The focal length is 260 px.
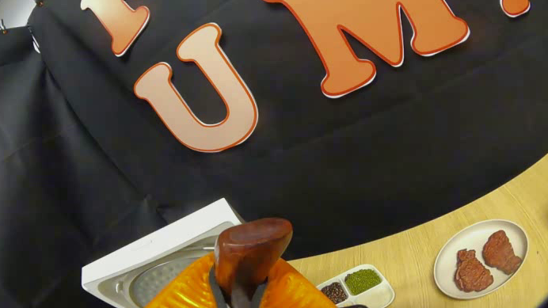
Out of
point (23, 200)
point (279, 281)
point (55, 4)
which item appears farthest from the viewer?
point (55, 4)

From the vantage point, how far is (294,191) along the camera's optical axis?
0.65m

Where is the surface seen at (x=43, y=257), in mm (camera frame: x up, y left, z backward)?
(-320, 551, -383)

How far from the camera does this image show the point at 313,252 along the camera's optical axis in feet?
2.49

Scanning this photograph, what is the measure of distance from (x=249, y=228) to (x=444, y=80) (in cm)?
53.5

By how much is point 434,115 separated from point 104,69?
2.863 ft

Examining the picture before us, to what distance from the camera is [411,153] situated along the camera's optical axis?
525mm

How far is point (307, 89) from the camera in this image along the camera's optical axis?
0.51 m

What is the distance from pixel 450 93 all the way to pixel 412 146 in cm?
16.1

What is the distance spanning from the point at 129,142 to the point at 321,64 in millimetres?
591

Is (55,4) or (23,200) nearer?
(23,200)

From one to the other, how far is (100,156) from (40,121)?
0.25 meters

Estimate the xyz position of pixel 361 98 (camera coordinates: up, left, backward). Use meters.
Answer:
(0.124, -0.183, -0.491)

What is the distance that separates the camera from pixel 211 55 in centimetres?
50.1

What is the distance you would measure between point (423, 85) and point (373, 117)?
137 mm

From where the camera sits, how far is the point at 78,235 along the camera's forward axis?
0.51m

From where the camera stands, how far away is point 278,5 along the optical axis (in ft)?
1.39

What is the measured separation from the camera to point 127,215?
0.67 m

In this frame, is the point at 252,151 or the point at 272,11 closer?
the point at 272,11

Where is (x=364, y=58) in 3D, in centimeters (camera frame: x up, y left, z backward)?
(20.5, -18.5, -44.8)

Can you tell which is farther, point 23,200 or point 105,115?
point 105,115

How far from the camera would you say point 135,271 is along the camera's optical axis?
209 millimetres

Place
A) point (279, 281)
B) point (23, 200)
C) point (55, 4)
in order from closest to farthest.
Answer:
point (279, 281), point (23, 200), point (55, 4)
